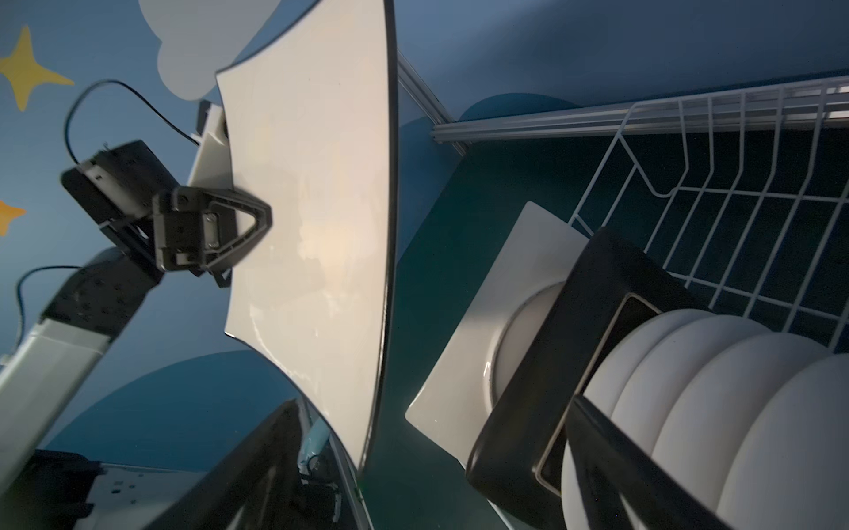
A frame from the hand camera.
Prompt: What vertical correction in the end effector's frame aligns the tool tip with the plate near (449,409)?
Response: 5.6 inches down.

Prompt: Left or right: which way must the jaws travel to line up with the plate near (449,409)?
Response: Right.

